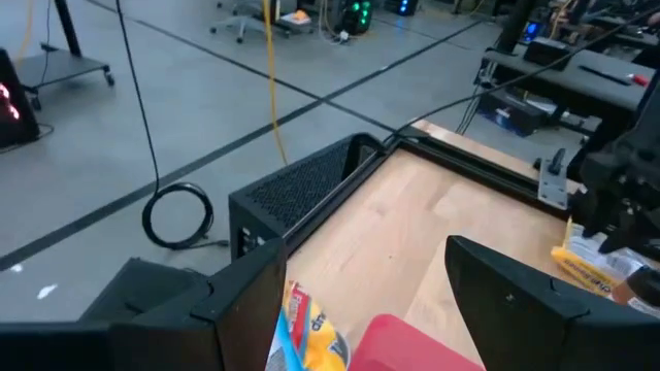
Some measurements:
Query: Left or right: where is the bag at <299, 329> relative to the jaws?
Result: left
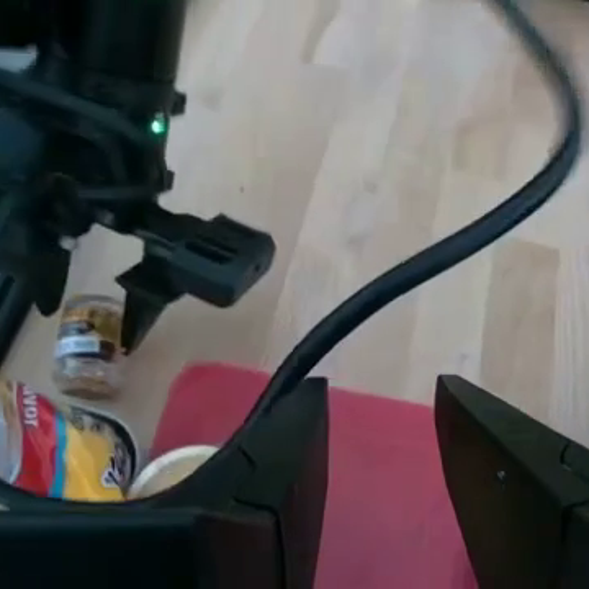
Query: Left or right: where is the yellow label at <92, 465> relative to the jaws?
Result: left
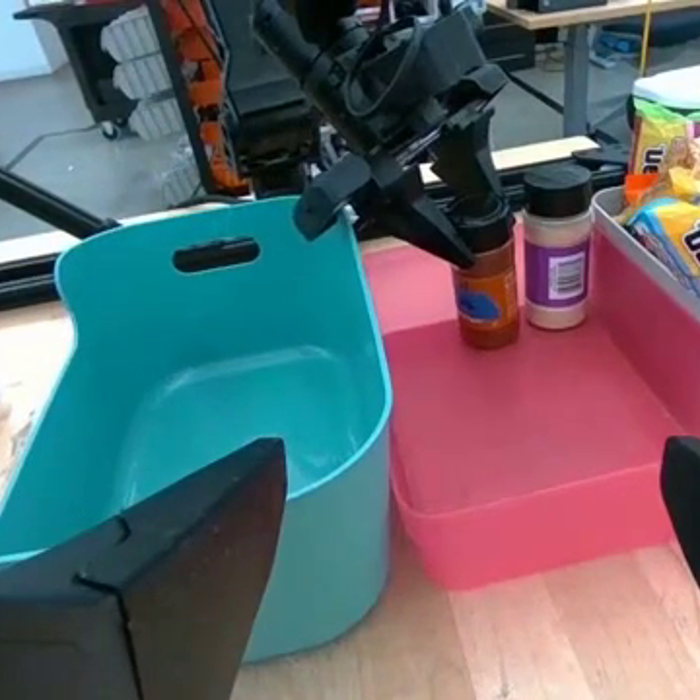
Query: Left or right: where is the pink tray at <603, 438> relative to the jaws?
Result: right
